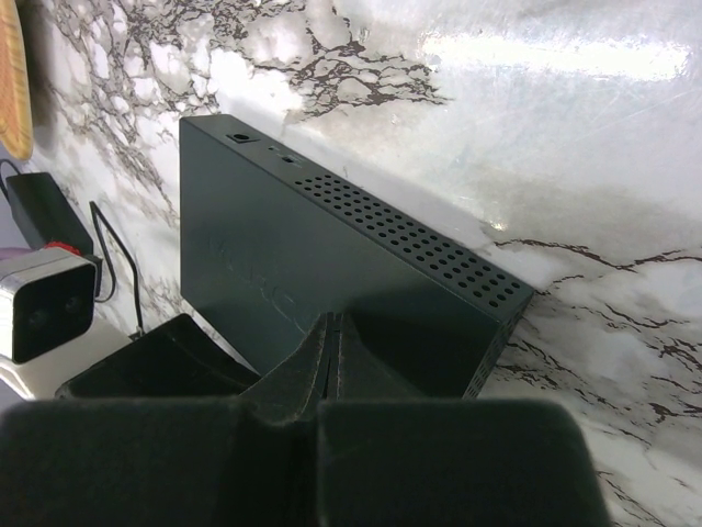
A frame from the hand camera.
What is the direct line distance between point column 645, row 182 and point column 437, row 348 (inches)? 2.7 inches
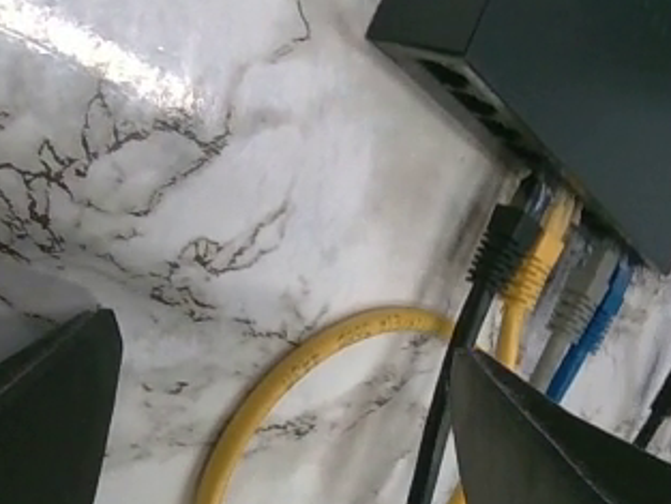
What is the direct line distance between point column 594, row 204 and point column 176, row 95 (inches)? 5.0 inches
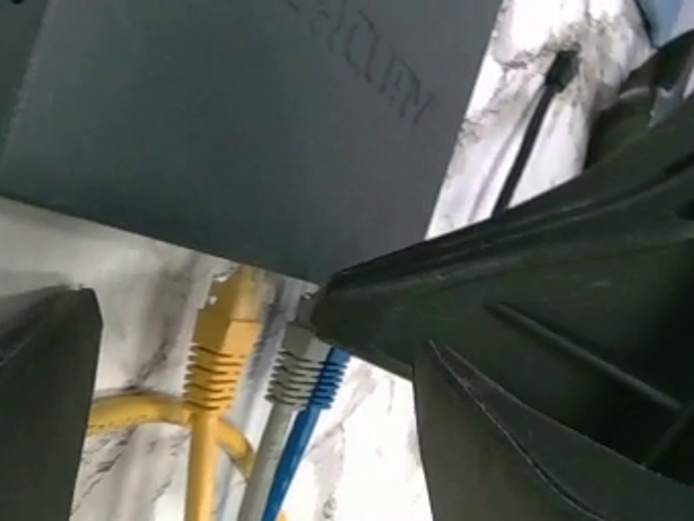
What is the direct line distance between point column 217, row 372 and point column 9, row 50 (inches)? 3.6 inches
